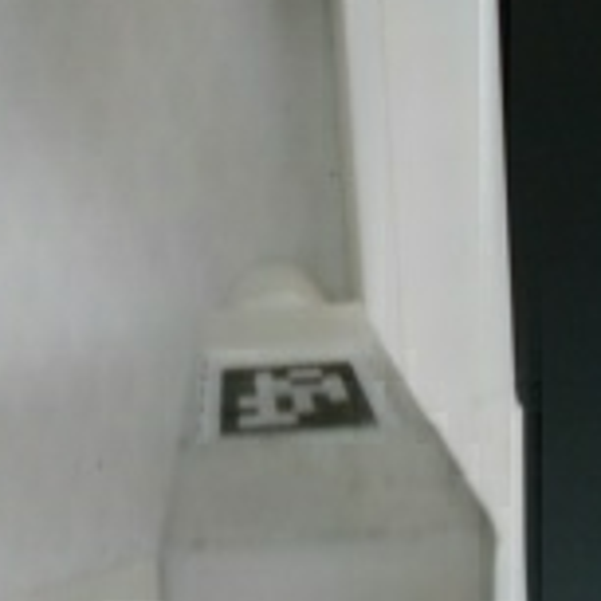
pixel (68,426) distance to camera - 5.8 inches
real distance pixel (540,559) to pixel (104,84) - 4.8 inches
farther from camera (pixel (418,335) vs pixel (151,257)) - pixel (151,257)
camera-to-pixel (178,280) distance - 5.7 inches
pixel (426,284) range from camera - 4.7 inches
depth reading for pixel (540,559) - 6.1 inches
camera depth of pixel (104,84) - 5.5 inches
